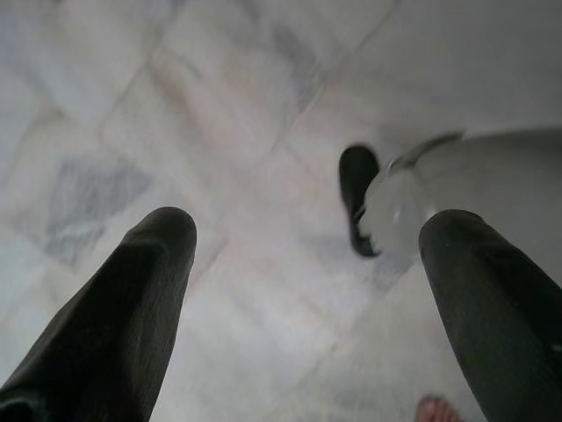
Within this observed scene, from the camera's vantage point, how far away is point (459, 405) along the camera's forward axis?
0.626 metres

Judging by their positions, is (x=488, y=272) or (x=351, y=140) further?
(x=351, y=140)

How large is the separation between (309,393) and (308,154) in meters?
0.429

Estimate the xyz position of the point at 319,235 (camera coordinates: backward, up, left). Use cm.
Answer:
(-61.6, -4.3, -5.7)

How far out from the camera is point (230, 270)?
0.637 m

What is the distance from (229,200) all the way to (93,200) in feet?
0.828

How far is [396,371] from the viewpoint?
629mm

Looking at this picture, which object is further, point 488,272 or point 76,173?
point 76,173

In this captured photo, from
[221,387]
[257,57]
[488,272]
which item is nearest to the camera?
[488,272]

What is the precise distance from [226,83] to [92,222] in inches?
13.83

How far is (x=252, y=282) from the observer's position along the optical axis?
25.02 inches

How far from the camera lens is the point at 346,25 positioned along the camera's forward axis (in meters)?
0.573

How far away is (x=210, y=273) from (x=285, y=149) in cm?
25.7

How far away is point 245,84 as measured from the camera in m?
0.598

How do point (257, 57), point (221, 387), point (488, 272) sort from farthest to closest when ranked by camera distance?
1. point (221, 387)
2. point (257, 57)
3. point (488, 272)

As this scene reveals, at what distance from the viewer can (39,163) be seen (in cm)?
64.7

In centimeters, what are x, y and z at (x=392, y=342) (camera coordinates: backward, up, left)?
(-62.5, -23.2, -18.7)

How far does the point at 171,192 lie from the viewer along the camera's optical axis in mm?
631

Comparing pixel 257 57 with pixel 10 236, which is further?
pixel 10 236

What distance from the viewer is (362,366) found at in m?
0.634

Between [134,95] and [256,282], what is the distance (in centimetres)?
39.0

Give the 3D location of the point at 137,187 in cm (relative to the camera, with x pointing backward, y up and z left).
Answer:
(-63.6, 4.0, 26.5)

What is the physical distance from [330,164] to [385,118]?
116 mm
